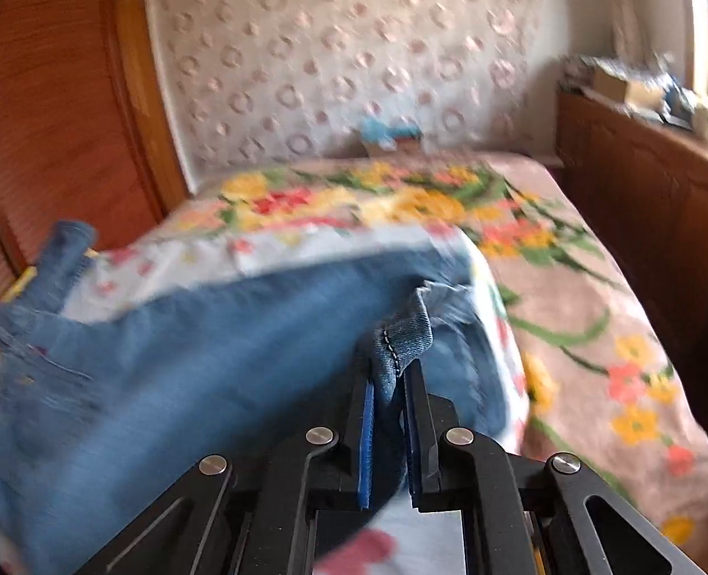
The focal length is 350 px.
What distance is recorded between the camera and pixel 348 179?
1.211 m

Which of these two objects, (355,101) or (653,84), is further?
(355,101)

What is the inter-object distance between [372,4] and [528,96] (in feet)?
3.235

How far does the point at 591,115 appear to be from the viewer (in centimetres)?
119.4

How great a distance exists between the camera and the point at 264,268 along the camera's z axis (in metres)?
0.339

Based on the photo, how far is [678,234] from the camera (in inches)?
29.62

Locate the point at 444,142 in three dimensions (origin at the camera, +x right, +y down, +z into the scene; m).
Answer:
(0.494, -0.813, 1.793)

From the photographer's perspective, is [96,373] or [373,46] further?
[373,46]

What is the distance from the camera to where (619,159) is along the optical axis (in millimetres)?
1052

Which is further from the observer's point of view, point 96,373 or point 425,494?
point 96,373

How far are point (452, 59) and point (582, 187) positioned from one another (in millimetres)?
960

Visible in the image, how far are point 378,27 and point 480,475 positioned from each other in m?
2.002

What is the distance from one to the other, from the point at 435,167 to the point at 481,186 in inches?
8.68

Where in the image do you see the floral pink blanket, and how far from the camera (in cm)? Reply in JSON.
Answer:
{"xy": [587, 291], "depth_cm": 58.3}

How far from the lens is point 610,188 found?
116.7 cm

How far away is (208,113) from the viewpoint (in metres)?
1.867

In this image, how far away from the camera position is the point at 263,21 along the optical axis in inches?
58.57

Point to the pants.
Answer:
(399,343)

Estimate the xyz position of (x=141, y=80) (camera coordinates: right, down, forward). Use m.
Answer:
(-1.335, -1.237, 1.557)
